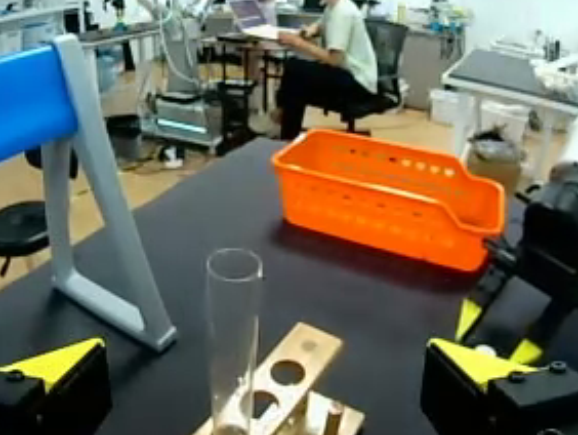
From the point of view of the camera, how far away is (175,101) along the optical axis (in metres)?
2.682

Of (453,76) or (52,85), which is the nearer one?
(52,85)

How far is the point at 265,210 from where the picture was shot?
60.6 centimetres

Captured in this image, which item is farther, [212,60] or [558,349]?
[212,60]

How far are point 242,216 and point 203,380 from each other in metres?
0.278

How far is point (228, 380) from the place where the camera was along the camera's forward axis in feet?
0.603

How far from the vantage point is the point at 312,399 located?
324 millimetres

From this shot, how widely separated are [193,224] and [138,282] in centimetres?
22.1

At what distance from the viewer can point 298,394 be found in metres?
0.247

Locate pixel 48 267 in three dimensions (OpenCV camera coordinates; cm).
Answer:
(-28.7, 6.5, 46.4)

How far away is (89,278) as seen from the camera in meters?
0.456

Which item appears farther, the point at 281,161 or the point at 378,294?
the point at 281,161

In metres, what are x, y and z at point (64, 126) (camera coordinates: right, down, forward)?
(-0.163, -0.065, 0.281)

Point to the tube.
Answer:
(232,327)

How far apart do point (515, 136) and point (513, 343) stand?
2.999 metres

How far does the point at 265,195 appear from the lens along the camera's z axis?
643mm

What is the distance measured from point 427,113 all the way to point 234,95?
187.9 cm

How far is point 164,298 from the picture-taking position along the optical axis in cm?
43.9
